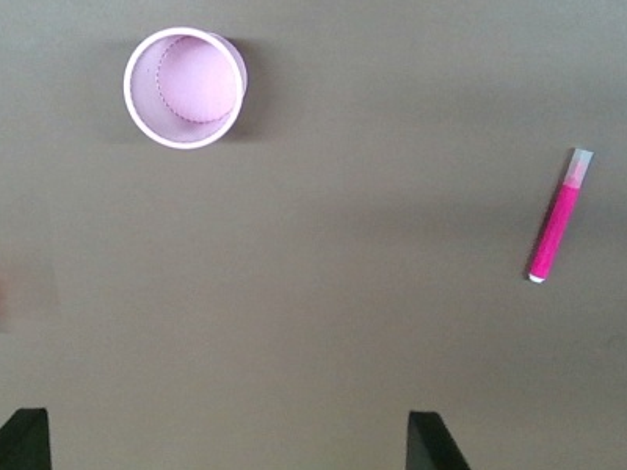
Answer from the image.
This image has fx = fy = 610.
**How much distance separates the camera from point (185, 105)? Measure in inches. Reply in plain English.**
Approximately 21.4 in.

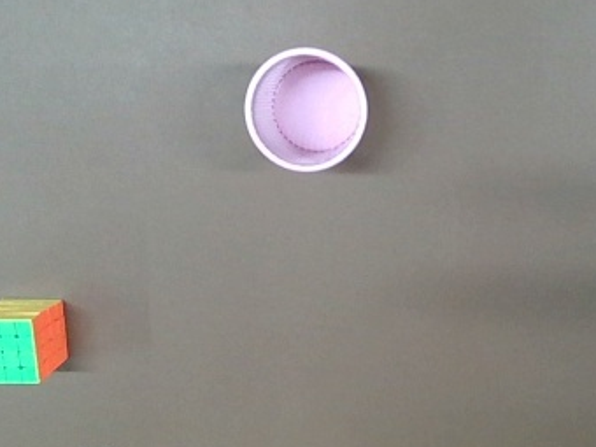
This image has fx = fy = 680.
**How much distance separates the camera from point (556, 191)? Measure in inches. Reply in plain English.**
Approximately 23.2 in.

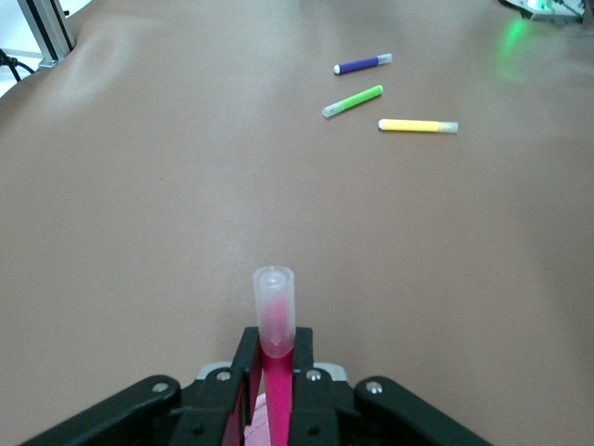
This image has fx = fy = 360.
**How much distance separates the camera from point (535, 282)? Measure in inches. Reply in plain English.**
Approximately 16.7 in.

